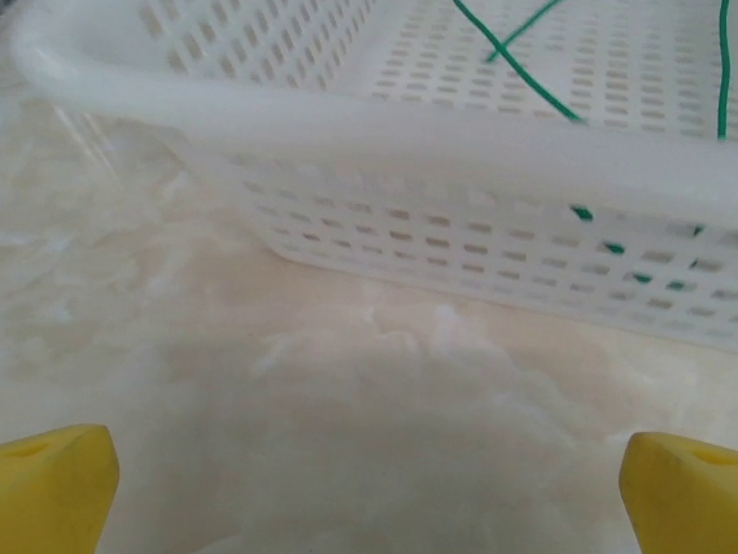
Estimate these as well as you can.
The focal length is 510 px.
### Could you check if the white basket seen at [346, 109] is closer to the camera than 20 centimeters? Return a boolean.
true

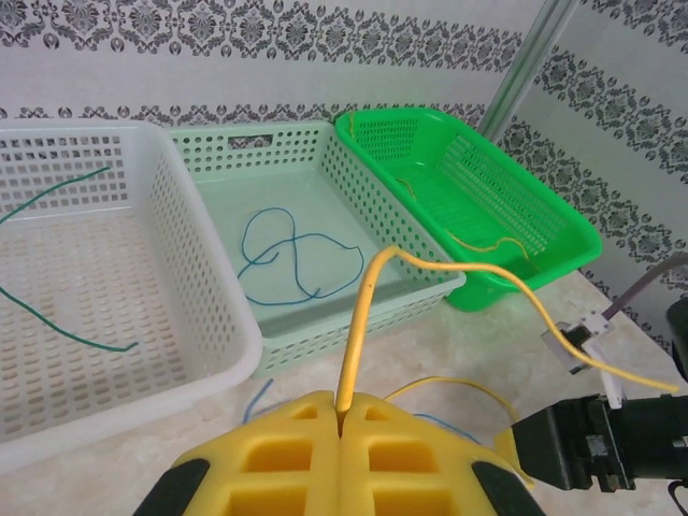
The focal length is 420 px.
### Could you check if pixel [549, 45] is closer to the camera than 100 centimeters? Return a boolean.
true

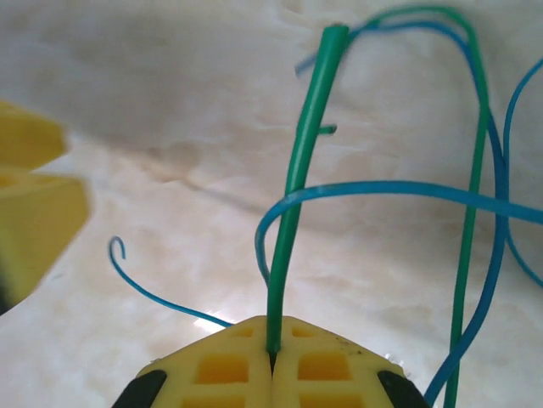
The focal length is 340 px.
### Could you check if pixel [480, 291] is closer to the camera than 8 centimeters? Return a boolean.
false

